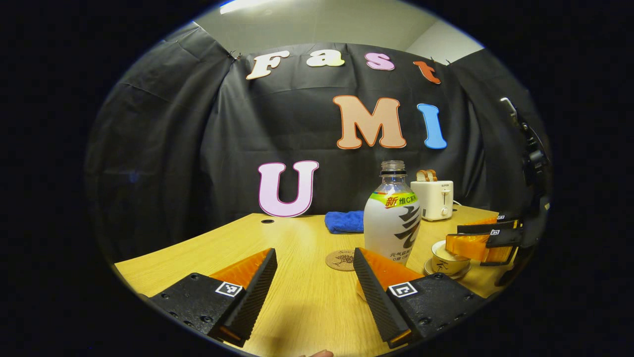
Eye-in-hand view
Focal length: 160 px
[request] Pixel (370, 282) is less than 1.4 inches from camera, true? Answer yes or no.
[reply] No
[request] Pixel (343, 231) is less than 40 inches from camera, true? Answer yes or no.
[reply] Yes
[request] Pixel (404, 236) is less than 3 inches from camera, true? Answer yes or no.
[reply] No
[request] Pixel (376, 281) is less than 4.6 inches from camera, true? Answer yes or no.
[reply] Yes
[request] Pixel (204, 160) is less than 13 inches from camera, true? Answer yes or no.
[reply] No
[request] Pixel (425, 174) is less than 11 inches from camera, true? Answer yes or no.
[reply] No
